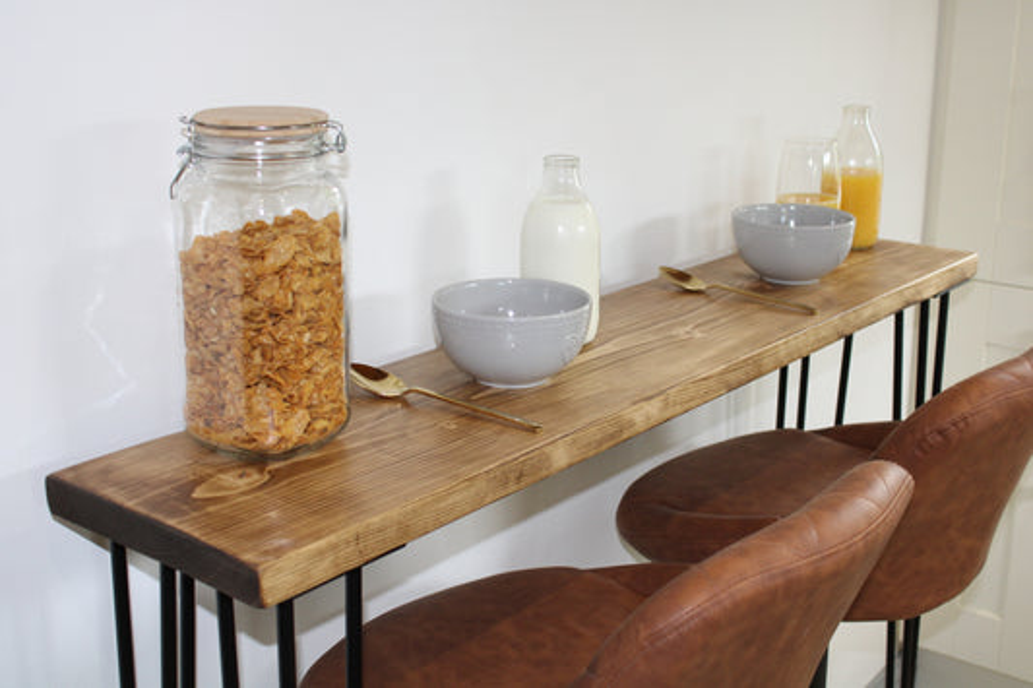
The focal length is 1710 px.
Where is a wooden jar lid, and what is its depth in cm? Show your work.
Position in the image: (258, 121)
Edge pixels: (190, 121), (328, 119)
Apparent size = √((328 − 190)² + (121 − 119)²) = 138 px
Physical size ≈ 10.4 cm
Distance = focal length × physical size ÷ apparent size = 1710 × 10.4 ÷ 138 = 128.9 cm
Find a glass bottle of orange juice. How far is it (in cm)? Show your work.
Position in the image: (861, 173)
Edge pixels: (855, 105), (867, 247)
Apparent size = √((867 − 855)² + (247 − 105)²) = 143 px
Physical size ≈ 16.8 cm
Distance = focal length × physical size ÷ apparent size = 1710 × 16.8 ÷ 143 = 200.9 cm
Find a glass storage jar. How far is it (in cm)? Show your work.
Position in the image: (264, 278)
Edge pixels: (260, 107), (268, 456)
Apparent size = √((268 − 260)² + (456 − 107)²) = 349 px
Physical size ≈ 26.9 cm
Distance = focal length × physical size ÷ apparent size = 1710 × 26.9 ÷ 349 = 131.8 cm
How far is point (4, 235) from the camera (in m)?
1.309
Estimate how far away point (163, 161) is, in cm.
139.5
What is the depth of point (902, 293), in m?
1.838
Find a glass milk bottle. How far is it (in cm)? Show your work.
Position in the image: (563, 233)
Edge pixels: (551, 156), (586, 342)
Apparent size = √((586 − 551)² + (342 − 156)²) = 189 px
Physical size ≈ 17.5 cm
Distance = focal length × physical size ÷ apparent size = 1710 × 17.5 ÷ 189 = 158.3 cm
